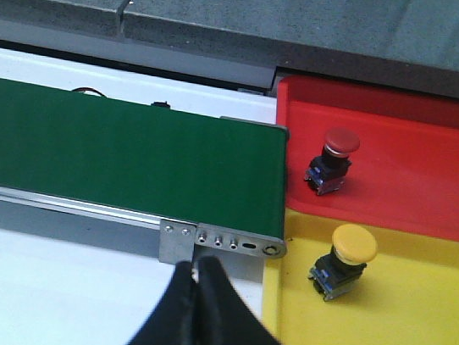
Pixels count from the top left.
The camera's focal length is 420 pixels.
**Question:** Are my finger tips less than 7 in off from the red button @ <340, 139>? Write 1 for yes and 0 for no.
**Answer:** 0

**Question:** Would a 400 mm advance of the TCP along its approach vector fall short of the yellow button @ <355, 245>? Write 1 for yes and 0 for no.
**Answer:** 0

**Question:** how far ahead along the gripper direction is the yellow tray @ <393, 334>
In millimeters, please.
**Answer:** ~213 mm

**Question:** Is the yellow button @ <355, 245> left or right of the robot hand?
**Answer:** right

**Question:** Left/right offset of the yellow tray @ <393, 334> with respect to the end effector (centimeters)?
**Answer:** right: 17.8 cm

